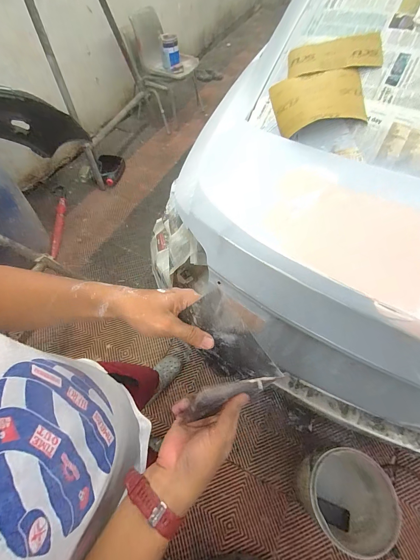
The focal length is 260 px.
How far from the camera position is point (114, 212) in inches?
77.31

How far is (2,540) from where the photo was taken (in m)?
0.19

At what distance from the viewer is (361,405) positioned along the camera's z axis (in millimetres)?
689

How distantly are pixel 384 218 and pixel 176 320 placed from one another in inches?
18.59

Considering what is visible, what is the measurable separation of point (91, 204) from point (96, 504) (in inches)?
84.12

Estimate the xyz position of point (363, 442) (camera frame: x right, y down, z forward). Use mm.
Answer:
(730, 772, 1244)

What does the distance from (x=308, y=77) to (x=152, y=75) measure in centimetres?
220.0

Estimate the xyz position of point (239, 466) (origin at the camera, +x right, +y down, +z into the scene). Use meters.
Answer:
(0.141, 0.881, 1.238)

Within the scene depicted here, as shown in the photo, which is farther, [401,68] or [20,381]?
[401,68]

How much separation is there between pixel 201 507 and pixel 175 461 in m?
1.14

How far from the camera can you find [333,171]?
59.1cm

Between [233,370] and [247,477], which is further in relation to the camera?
[247,477]

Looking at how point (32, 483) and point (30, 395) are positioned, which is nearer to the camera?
point (32, 483)

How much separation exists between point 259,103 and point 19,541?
0.90 m

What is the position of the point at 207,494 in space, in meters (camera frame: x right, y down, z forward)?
(-0.011, 0.972, 1.185)

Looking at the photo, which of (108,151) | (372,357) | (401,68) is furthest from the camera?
(108,151)

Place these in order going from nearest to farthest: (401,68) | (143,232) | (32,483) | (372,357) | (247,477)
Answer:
(32,483) < (372,357) < (401,68) < (247,477) < (143,232)

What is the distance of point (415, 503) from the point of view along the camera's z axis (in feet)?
3.79

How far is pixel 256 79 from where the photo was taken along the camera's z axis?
774mm

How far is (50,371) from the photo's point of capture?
314 mm

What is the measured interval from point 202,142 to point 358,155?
41.9 cm

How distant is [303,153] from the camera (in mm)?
638

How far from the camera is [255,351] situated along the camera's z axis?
325 millimetres
